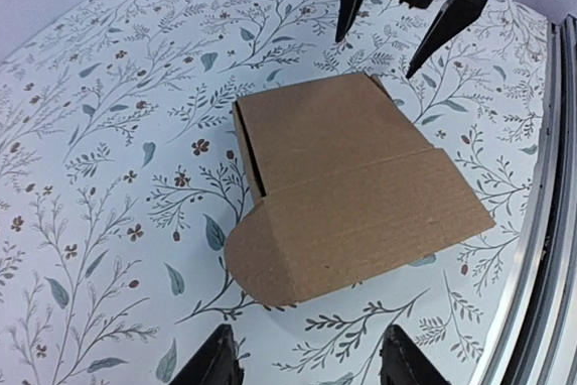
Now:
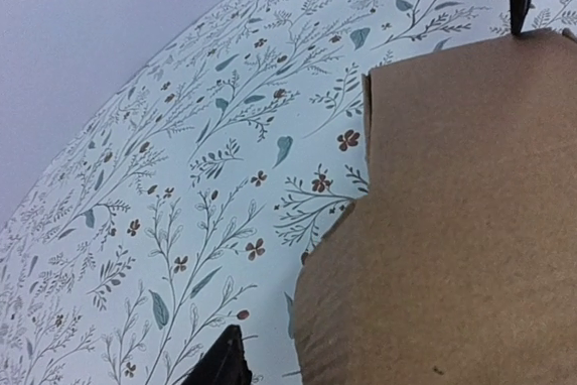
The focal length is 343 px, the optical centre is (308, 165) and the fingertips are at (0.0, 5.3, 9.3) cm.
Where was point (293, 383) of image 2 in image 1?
[185, 326]
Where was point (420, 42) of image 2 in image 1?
[257, 70]
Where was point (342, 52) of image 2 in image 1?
[194, 73]
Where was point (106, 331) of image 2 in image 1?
[8, 322]
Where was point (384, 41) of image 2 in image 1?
[228, 67]
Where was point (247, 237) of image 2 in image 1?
[127, 223]
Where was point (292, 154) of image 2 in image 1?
[156, 157]
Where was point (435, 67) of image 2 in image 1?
[285, 100]
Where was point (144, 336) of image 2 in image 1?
[48, 318]
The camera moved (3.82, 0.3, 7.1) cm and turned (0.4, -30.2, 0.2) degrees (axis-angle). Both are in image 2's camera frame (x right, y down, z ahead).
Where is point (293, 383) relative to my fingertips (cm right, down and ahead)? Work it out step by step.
Match in image 1: (185, 326)
Lens distortion: too large to triangulate
Estimated depth ~ 14.9 cm
Right of the camera ~ -0.7 cm
Down from the camera ~ 10.9 cm
Offset = (right, down, depth) - fingertips = (-0.7, 10.9, 14.9) - (0.0, 5.3, 9.3) = (-0.7, 5.6, 5.6) cm
Would closing now pinch that exact spot? no
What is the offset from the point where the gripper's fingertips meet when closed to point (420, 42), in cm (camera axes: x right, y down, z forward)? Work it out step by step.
Match in image 1: (257, 70)
Lens distortion: too large to triangulate
Estimated depth ~ 25.8 cm
Right of the camera ~ 9.2 cm
Down from the camera ~ -10.0 cm
Offset = (right, down, depth) - fingertips = (9.2, -10.0, 25.8) - (0.0, 5.3, 9.3) = (9.2, -15.3, 16.5) cm
Would closing now pinch that exact spot? no
